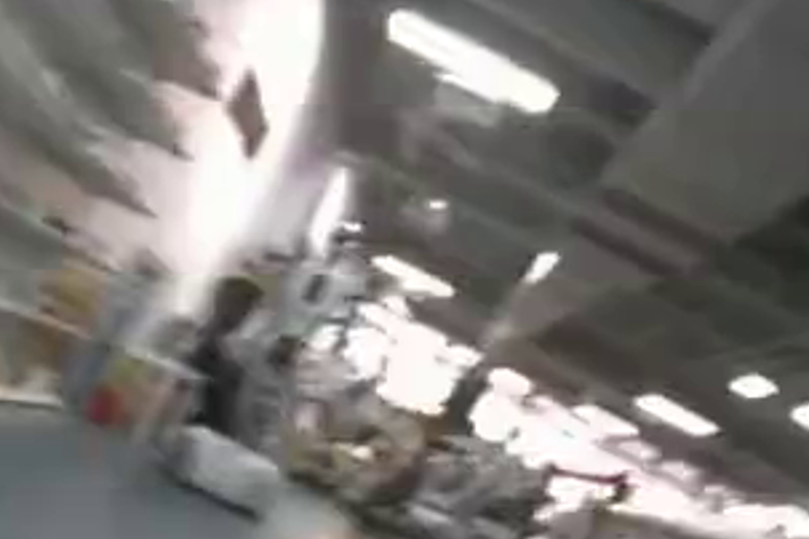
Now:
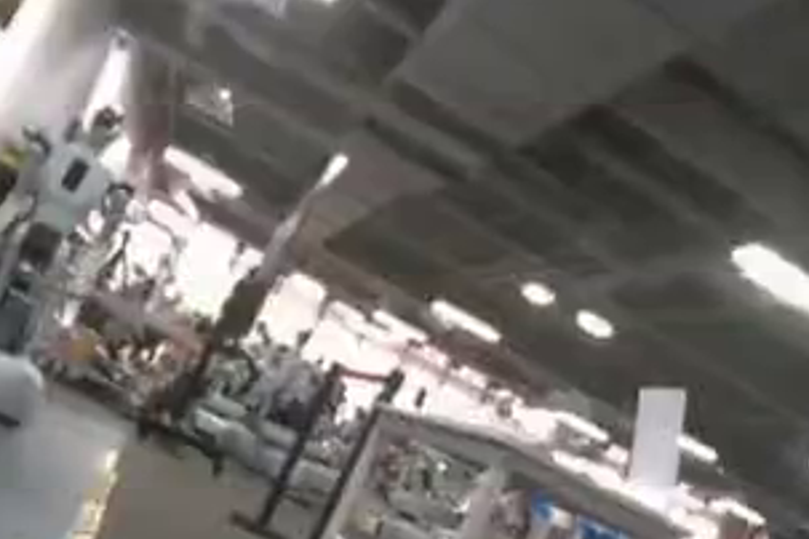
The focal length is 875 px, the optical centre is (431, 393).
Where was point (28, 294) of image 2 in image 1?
[275, 399]
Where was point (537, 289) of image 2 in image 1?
[756, 381]
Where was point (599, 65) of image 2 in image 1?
out of view
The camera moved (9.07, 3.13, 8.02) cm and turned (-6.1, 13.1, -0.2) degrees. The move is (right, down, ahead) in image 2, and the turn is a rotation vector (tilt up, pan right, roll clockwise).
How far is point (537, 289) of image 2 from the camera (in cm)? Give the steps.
In image 1: (756, 381)
Lens distortion: small
With the camera's turn undone = (756, 381) rotated by (6.1, -13.1, 0.2) degrees = (544, 291)
Parallax in x = 544 − 537 = 7 px, too small to triangulate
Estimated depth ≈ 880.2 cm
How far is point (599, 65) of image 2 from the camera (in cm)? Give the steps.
In image 1: out of view, so can't triangulate
Estimated depth ≈ 513.2 cm
